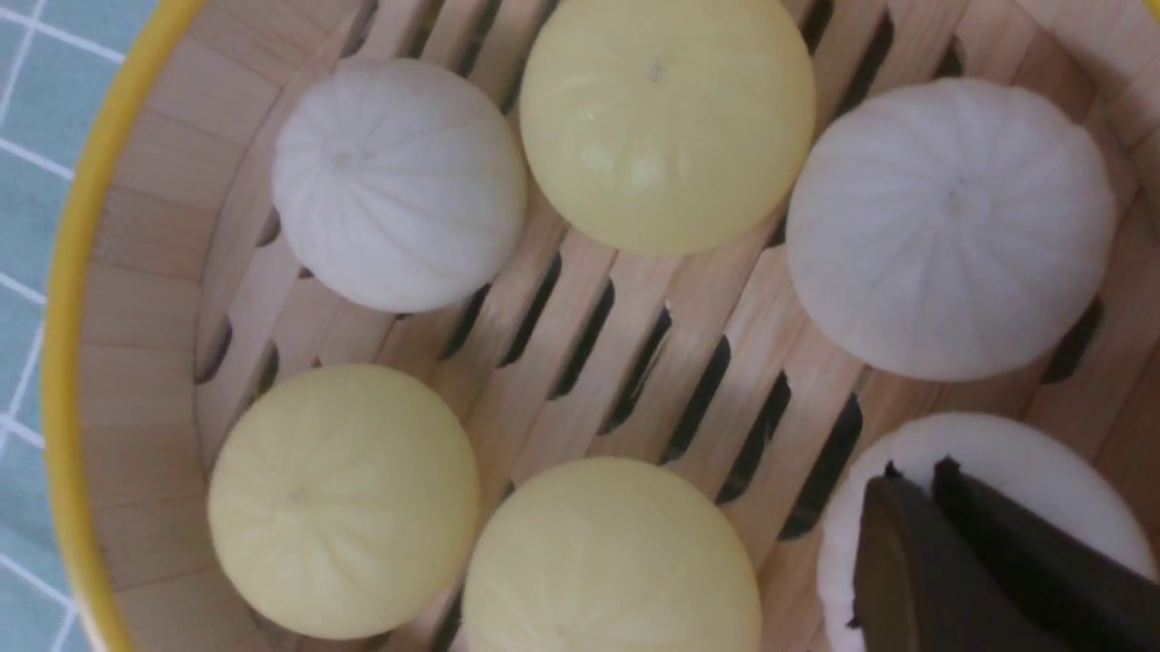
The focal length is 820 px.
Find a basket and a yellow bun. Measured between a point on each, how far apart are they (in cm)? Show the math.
Basket: at (618, 354), depth: about 18.1 cm
Yellow bun: at (610, 571), depth: about 14.1 cm
Gap in the image plane: about 3.7 cm
Depth gap = 18.1 - 14.1 = 4.0 cm
Total distance = sqrt(gap in the image plane^2 + depth gap^2) = sqrt(3.7^2 + 4.0^2) = 5.4 cm
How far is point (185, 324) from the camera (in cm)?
20.3
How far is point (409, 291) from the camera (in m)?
0.166
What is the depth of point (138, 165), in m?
0.180
